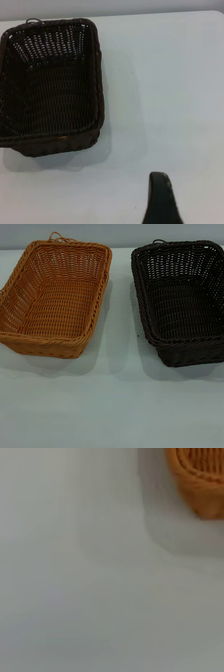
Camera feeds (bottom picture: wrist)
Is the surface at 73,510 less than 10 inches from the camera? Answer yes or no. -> no
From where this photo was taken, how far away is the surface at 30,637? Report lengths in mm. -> The depth is 493 millimeters.
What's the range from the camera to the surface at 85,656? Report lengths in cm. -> Estimated at 48.7 centimeters.
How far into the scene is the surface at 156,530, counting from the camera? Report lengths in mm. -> Depth: 549 millimeters.
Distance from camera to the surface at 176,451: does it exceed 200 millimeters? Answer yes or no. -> yes
